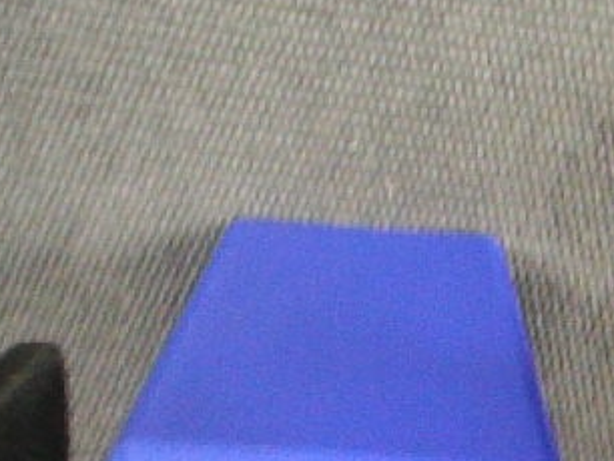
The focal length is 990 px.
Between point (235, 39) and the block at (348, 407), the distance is 8 centimeters.
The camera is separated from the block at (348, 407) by 11 centimeters.
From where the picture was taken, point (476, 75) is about 16 centimeters away.
